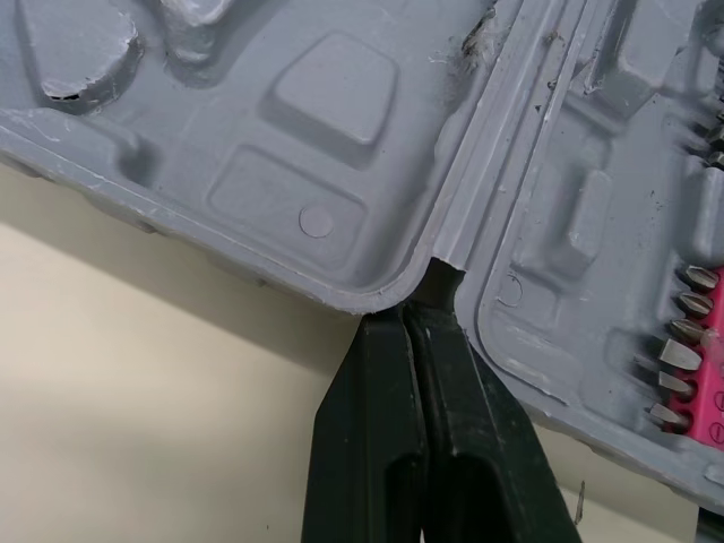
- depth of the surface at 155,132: 0.096 metres
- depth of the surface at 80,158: 0.082 metres
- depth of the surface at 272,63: 0.106 metres
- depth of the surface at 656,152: 0.129 metres
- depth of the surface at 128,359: 0.091 metres
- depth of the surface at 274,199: 0.100 metres
